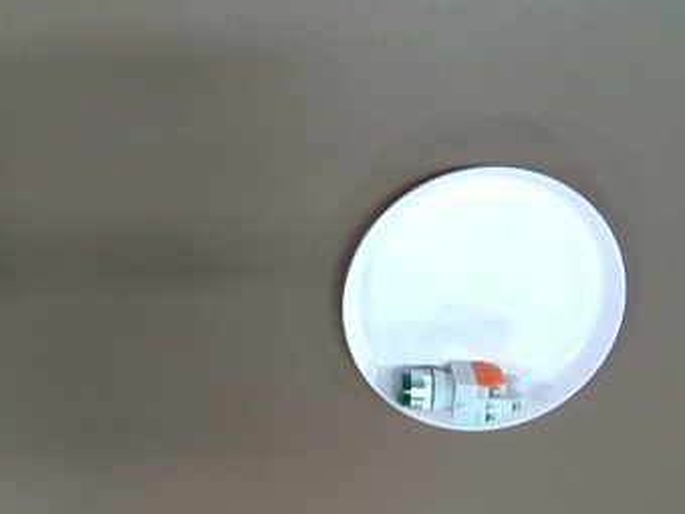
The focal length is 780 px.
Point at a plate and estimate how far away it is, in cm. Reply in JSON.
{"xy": [492, 265], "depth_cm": 51.8}
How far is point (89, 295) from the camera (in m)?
0.530
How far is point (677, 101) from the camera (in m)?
0.480
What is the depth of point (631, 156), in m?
0.493
